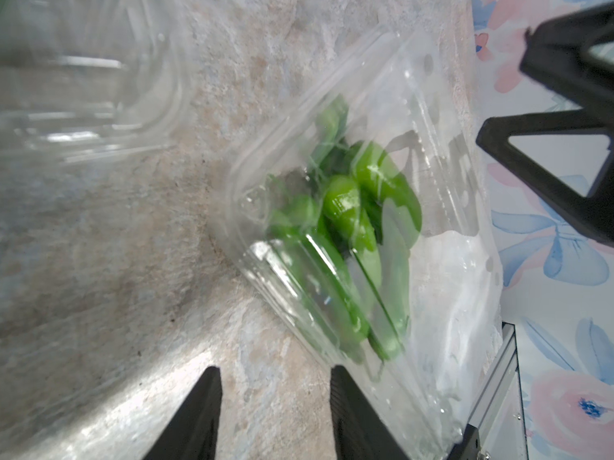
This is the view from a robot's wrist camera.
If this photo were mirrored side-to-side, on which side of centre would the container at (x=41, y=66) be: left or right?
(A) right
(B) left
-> (A) right
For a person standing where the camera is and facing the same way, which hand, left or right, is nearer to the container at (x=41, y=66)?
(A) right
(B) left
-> (B) left
